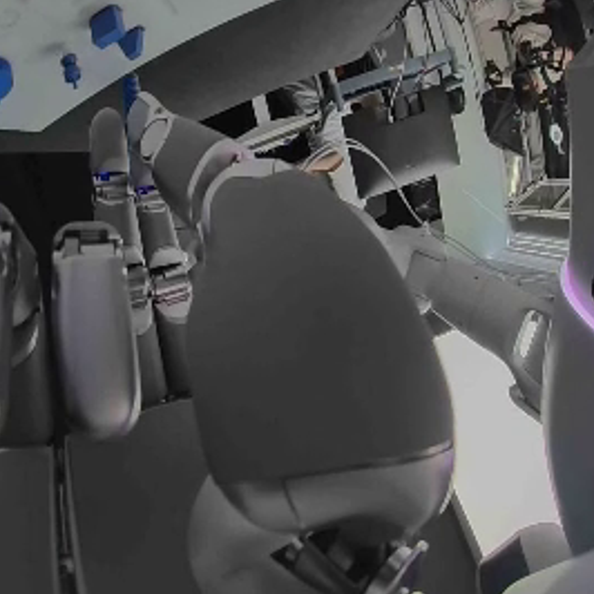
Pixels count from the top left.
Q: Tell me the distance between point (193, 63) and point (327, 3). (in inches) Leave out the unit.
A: 7.2
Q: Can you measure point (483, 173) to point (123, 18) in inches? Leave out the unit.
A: 122.1
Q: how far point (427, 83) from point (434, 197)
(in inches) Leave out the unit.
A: 53.2
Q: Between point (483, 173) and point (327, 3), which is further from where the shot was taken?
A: point (483, 173)
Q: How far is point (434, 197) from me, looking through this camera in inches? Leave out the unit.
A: 101.1
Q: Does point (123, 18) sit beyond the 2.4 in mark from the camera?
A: Yes
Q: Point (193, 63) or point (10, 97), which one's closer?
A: point (10, 97)
